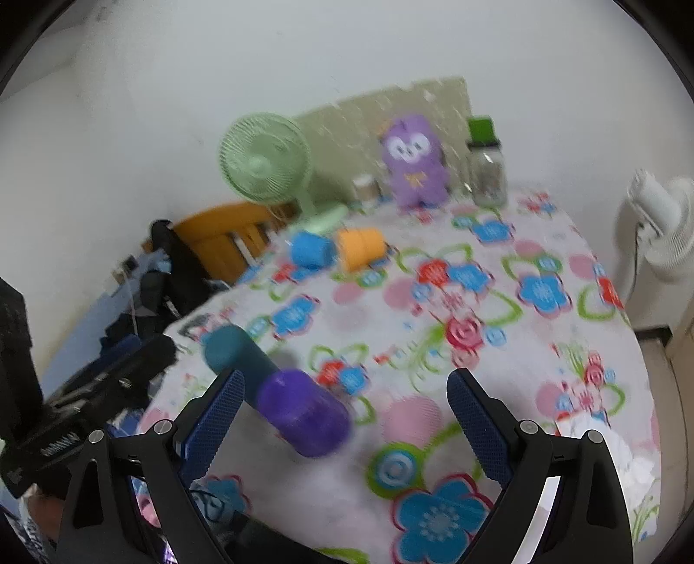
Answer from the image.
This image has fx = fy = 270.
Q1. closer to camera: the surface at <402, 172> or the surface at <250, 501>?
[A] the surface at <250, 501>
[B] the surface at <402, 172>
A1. [A]

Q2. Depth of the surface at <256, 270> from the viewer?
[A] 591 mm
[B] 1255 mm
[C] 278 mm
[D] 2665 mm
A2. [A]

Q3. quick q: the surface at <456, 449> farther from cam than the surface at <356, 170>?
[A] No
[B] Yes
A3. [A]

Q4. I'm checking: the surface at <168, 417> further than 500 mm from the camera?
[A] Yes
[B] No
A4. [B]

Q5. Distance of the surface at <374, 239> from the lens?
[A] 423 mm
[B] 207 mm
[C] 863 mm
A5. [A]

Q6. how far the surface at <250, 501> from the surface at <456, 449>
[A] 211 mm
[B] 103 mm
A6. [A]

